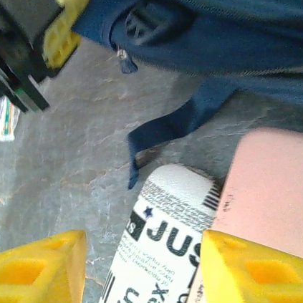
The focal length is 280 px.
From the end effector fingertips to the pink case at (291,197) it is 9.1 cm.
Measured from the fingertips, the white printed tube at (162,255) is 10.1 cm away.
